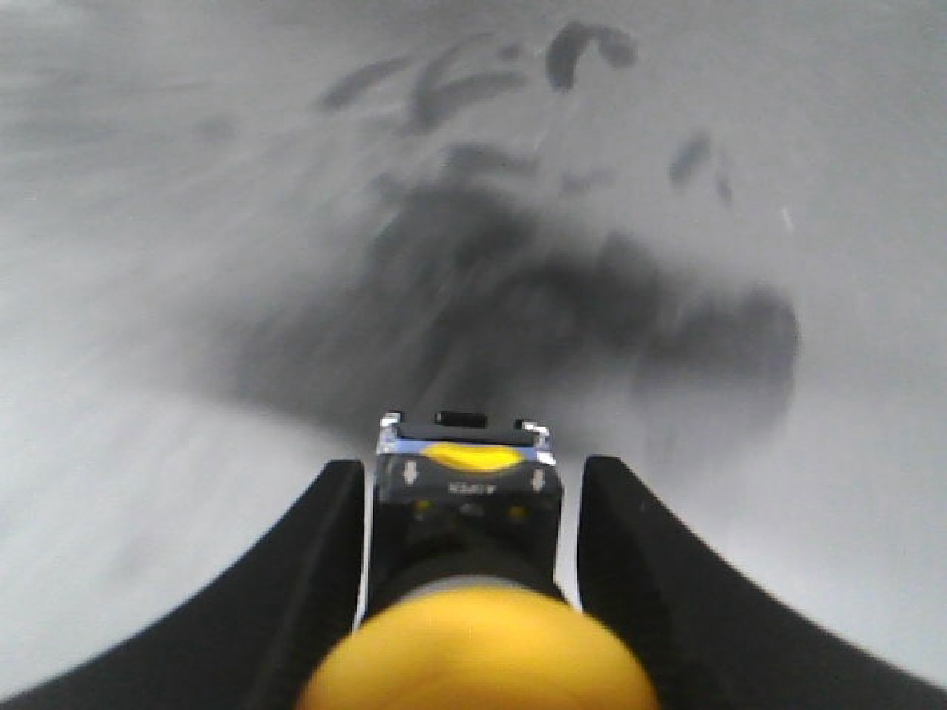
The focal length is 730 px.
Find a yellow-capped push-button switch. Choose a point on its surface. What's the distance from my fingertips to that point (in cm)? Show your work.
Where the fingertips would meet: at (472, 514), depth: about 12.0 cm
Yellow-capped push-button switch: at (475, 459), depth: about 11.4 cm
Forward = object depth - fingertip depth = 11.4 - 12.0 = -0.6 cm
Right of the fingertips: about 0.0 cm
Down from the fingertips: about -1.0 cm
Distance = sqrt(forward^2 + right^2 + down^2) = sqrt((-0.6)^2 + 0.0^2 + (-1.0)^2) = 1.2 cm
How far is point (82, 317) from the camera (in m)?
0.191
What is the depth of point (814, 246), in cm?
19.1
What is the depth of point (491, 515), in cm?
10.5
